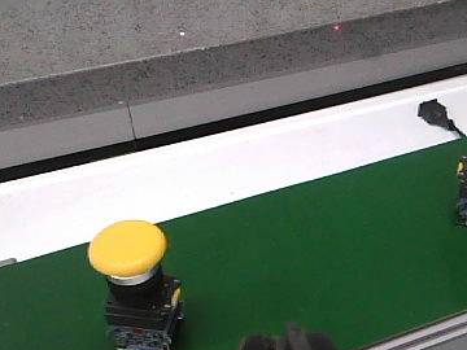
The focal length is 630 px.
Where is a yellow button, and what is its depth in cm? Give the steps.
Pixel: (129, 246)
Endpoints: (88, 248), (165, 248)
Size in the image = 165 - 88 = 77 px
True size ≈ 3.8 cm
Distance = focal length × true size / size in the image = 630 × 3.8 / 77 = 31.1 cm
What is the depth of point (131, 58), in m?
0.550
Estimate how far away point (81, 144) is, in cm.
59.4
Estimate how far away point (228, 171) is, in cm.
58.8
